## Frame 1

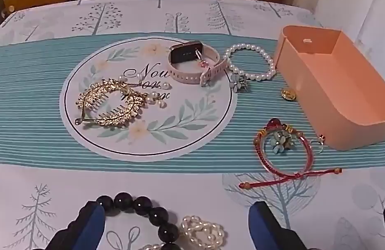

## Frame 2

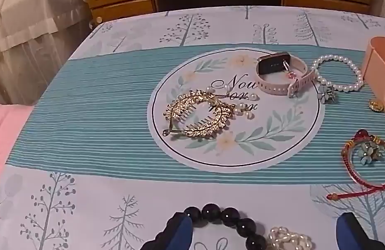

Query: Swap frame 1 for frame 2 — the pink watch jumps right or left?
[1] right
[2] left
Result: 1
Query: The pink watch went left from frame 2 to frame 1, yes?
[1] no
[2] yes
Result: 2
